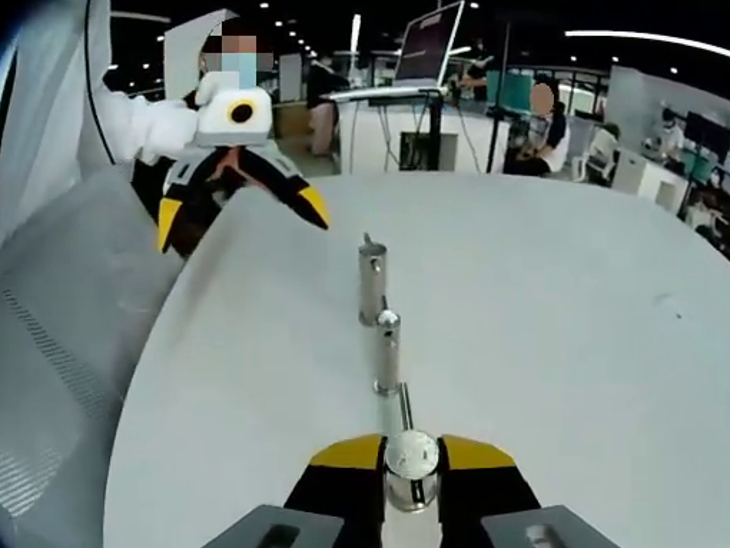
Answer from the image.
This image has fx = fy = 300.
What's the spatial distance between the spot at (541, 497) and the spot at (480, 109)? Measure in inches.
about 90.4 inches

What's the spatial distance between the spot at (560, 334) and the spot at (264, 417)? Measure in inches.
about 9.5 inches

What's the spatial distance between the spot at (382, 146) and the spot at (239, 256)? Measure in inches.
about 70.6 inches

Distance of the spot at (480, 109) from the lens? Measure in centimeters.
about 185.1 centimeters

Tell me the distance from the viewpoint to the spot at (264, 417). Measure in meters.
about 0.172 meters

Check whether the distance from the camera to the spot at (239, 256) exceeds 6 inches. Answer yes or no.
yes

